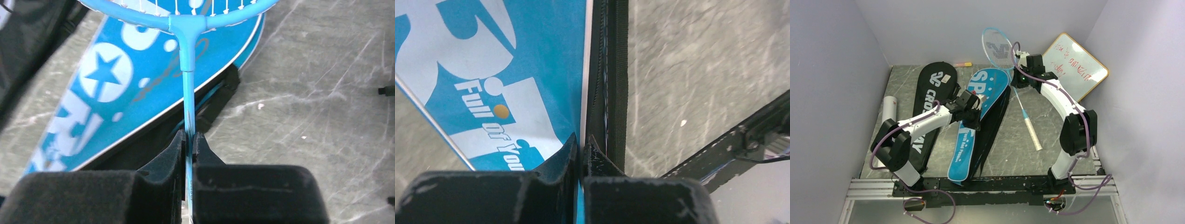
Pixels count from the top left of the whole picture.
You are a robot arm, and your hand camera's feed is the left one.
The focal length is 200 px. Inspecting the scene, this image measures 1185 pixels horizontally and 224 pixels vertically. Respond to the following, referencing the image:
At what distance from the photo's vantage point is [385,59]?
27.4 cm

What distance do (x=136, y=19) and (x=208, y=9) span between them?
22.0cm

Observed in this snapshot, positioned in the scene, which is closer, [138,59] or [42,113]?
[138,59]

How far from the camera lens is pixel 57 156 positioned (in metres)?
0.33

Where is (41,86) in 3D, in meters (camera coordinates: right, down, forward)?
(-0.300, -0.047, 0.375)

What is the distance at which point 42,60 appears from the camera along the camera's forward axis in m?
0.37

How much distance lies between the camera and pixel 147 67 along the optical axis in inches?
12.75

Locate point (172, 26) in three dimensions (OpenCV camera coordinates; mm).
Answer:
(-16, -47, 113)

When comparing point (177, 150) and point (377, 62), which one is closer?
point (177, 150)

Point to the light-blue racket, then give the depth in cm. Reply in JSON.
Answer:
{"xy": [188, 89], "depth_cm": 12.6}

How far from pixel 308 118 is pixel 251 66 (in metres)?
0.11

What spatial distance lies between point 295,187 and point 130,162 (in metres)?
0.32

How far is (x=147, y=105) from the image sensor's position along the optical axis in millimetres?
311

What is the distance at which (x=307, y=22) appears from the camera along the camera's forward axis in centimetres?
29.1

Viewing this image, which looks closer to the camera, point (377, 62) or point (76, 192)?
point (76, 192)

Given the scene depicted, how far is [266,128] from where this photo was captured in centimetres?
30.3

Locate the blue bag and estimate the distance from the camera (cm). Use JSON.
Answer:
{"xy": [116, 84], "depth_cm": 33.1}

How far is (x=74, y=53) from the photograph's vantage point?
1.188 feet

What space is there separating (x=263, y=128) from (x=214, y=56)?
0.424ft
